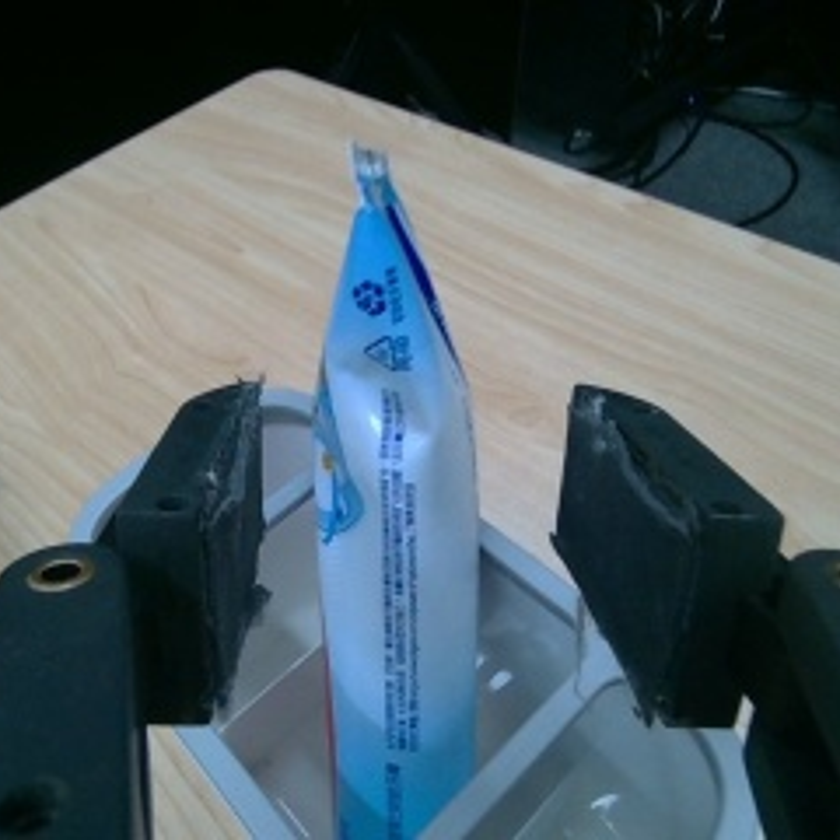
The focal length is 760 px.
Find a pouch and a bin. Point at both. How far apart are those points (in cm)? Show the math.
Pouch: pixel (393, 523), depth ≈ 14.7 cm
Bin: pixel (551, 750), depth ≈ 14.1 cm
Offset across the image ≈ 5.1 cm
Depth offset = 14.7 - 14.1 = 0.6 cm
Distance = √(offset across the image² + depth offset²) = √(5.1² + 0.6²) = 5.1 cm
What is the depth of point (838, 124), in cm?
152.5
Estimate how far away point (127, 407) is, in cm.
36.3
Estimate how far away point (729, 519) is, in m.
0.07
